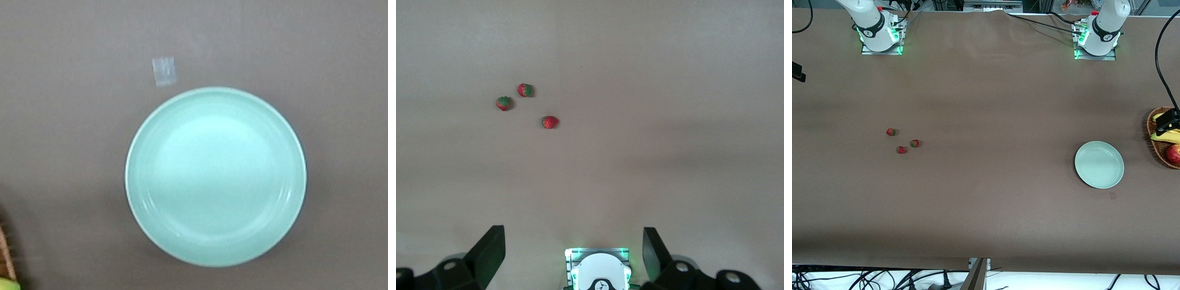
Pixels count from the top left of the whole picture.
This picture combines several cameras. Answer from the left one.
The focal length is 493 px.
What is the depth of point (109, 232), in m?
0.570
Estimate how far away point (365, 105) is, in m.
0.553
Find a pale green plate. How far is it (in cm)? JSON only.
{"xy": [215, 178], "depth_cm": 55.4}
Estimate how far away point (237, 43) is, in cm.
55.2
